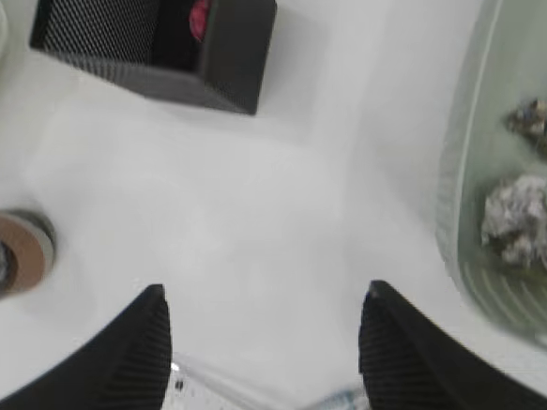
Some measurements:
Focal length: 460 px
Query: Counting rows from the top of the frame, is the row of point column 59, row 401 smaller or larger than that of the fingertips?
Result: larger
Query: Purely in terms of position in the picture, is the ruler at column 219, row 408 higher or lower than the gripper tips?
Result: lower
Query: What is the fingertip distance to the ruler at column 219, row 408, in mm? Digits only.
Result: 193
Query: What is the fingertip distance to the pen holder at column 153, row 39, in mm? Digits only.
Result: 212
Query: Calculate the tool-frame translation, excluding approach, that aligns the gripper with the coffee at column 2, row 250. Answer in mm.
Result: left 139 and down 56
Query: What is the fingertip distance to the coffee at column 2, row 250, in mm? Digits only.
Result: 193
